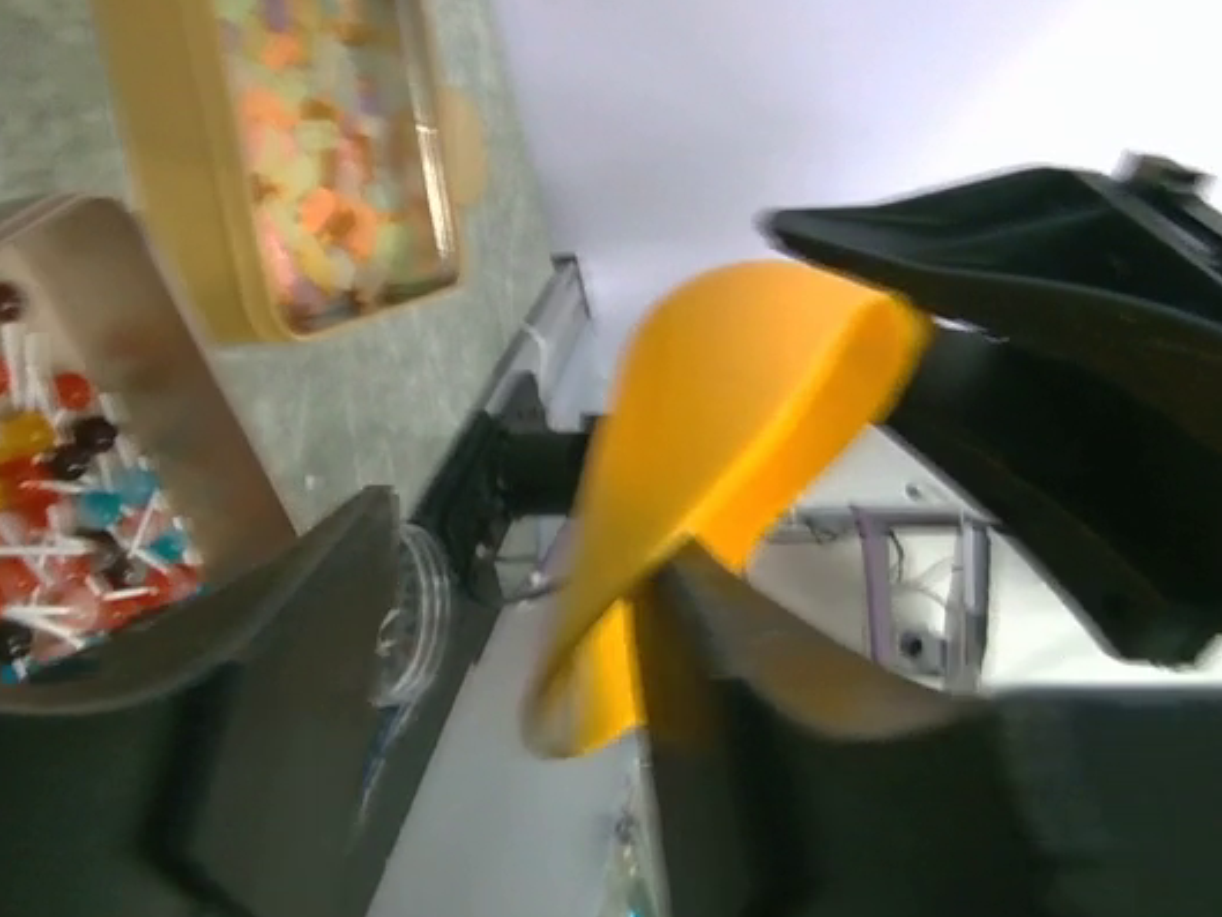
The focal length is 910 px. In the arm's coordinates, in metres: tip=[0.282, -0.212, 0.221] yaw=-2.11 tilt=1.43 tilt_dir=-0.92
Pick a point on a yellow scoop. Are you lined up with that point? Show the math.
Yellow scoop: pixel (761, 368)
Spot straight below the gripper: left of the picture
Error right in the picture ≈ 0.001 m
Error up in the picture ≈ 0.020 m
Picture right, in the arm's axes = (cos(yaw), sin(yaw)) = (cos(-2.11), sin(-2.11)) = (-0.513, -0.858)
Picture up, in the arm's axes = (-sin(yaw), cos(yaw)) = (0.858, -0.513)
Move = error right × picture right + error up × picture up = 0.001 × (-0.513, -0.858) + 0.020 × (0.858, -0.513) = (0.017, -0.011) m
Target = tip + move = (0.282, -0.212) + (0.017, -0.011) = (0.299, -0.223) m
Length of the move = √(0.017² + (-0.011)²) = 0.02025 m
Lined up (within 0.02 m)? 0.02025 ≥ 0.02, so no
